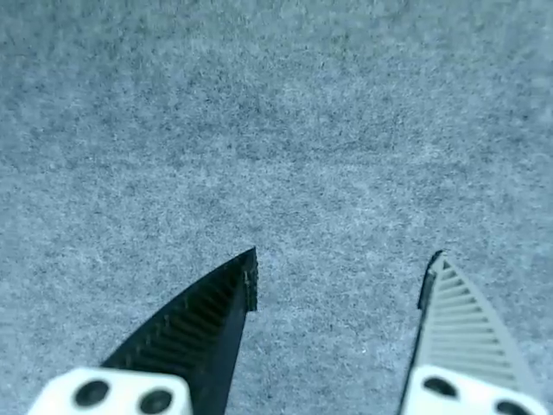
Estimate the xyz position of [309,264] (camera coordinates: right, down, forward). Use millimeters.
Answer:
(17, 28, 197)

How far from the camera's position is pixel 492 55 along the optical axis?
0.159m

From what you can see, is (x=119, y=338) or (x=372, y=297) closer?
(x=372, y=297)

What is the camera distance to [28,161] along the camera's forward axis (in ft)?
0.655

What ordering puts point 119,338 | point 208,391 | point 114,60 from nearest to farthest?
1. point 208,391
2. point 114,60
3. point 119,338

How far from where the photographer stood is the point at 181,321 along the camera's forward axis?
9.7 centimetres

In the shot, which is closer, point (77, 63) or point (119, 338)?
point (77, 63)

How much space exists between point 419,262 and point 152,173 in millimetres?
137

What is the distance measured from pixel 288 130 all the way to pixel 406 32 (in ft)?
0.206

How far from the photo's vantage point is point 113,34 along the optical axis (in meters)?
0.176

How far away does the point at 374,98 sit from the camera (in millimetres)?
170

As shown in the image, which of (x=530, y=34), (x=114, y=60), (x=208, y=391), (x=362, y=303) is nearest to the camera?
(x=208, y=391)

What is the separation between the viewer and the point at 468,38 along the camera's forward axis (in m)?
0.158

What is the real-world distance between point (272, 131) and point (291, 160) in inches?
0.62

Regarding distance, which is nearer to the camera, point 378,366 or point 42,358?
point 378,366

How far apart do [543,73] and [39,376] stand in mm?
313

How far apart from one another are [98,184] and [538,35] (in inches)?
8.15

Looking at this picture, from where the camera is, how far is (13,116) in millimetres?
193

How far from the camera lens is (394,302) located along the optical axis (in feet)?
0.645

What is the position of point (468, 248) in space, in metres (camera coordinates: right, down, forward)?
(0.090, 0.019, 0.183)

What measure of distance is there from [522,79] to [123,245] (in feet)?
0.660

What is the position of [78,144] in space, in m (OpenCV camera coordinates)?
(-0.098, -0.031, 0.194)

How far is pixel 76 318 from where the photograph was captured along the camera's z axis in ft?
0.742
